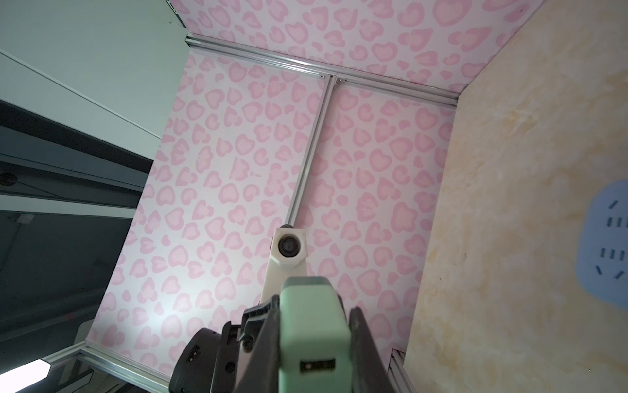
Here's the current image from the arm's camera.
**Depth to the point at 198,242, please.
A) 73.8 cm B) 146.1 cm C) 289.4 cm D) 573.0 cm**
A

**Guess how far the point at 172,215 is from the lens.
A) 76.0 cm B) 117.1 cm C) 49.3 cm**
A

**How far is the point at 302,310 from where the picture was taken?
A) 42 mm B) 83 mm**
B

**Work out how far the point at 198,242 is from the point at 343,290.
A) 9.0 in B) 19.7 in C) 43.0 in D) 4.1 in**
B

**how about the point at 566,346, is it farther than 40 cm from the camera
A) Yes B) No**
B

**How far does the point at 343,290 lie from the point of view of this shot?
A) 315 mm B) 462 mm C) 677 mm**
C

